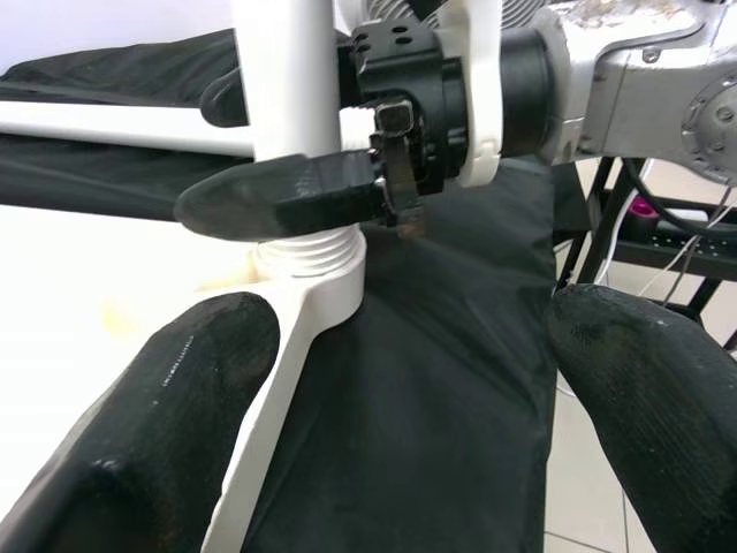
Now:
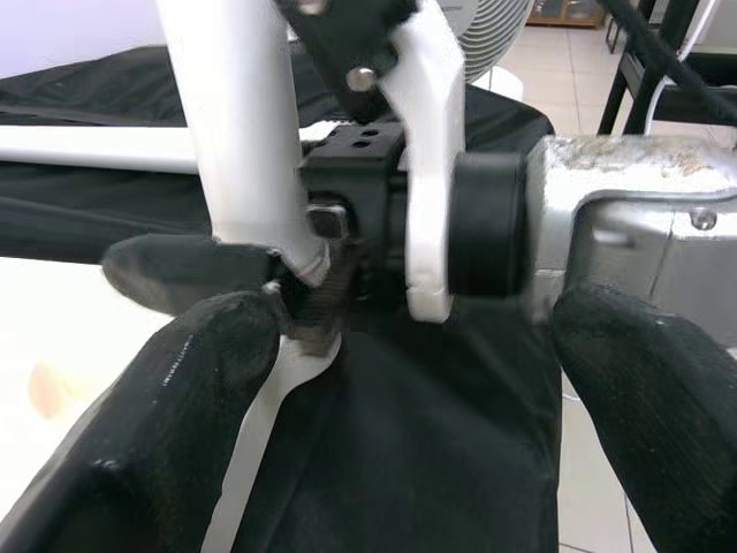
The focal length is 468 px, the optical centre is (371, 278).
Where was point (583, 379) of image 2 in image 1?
on the gripper
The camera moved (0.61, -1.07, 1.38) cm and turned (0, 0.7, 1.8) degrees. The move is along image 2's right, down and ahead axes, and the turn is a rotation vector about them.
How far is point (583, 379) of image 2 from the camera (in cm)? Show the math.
Same point in image 1: it moves with the camera, so can't triangulate
Depth ~ 8.6 cm
